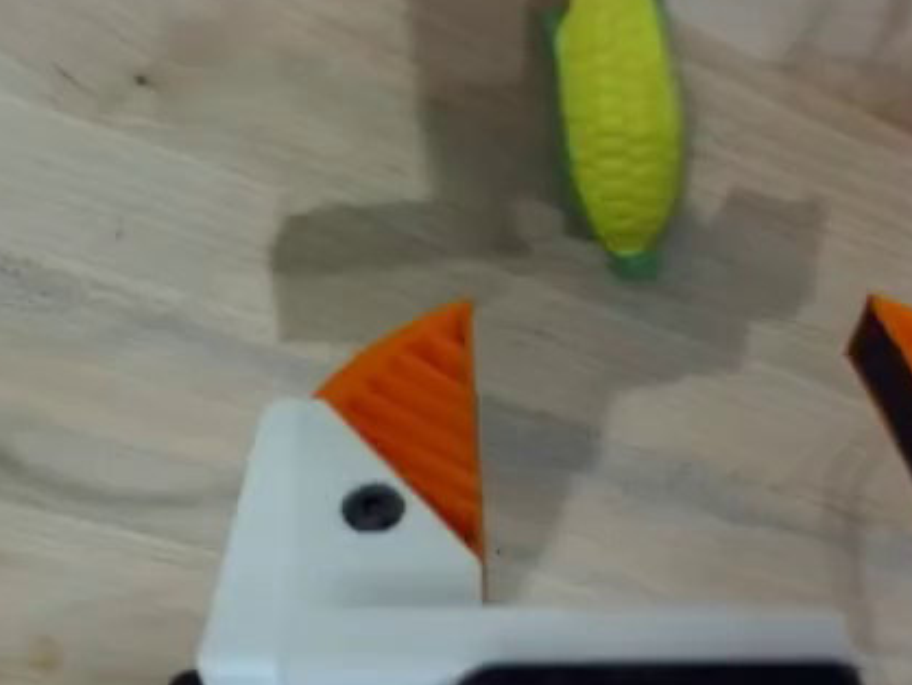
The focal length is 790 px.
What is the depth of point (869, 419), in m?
0.301
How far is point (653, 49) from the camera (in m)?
0.221
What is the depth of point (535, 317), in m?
0.267
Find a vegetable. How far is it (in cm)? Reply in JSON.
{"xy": [622, 107], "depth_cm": 22.3}
